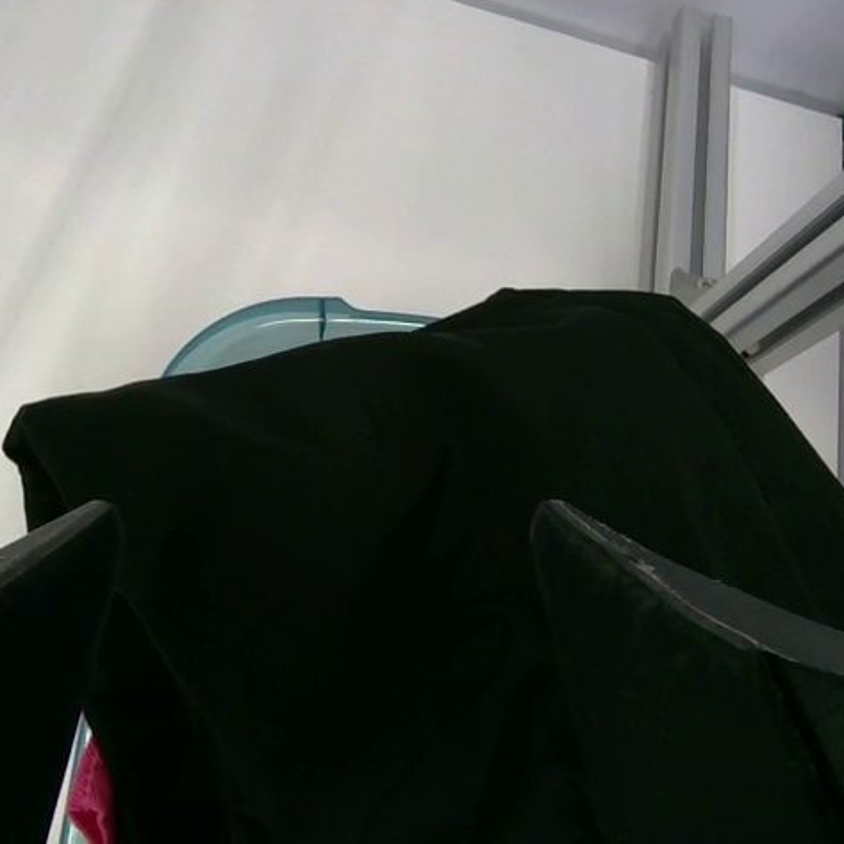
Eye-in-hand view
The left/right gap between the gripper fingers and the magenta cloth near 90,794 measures 8.4cm to the left.
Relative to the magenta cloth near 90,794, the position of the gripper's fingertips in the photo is higher.
